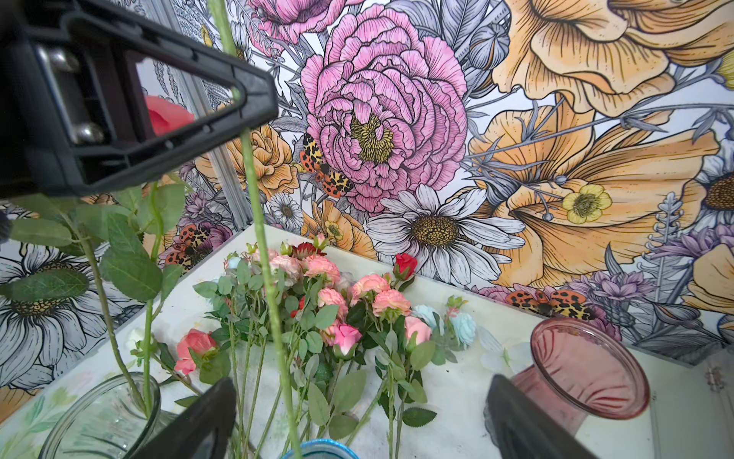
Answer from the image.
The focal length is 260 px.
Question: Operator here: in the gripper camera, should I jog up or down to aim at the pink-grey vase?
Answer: Down

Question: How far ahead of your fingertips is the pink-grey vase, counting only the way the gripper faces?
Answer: 4.3 in

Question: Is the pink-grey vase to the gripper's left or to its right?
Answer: Right

